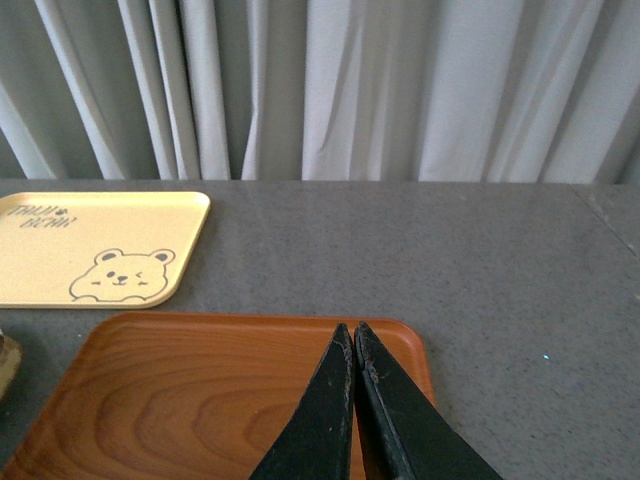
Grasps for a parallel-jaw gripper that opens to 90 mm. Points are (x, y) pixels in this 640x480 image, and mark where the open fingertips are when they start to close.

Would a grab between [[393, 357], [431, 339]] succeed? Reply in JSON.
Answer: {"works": true}

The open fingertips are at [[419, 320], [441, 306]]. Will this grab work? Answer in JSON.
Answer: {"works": false, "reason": "misses"}

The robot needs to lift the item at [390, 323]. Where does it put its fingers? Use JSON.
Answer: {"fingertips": [[398, 354], [423, 338]]}

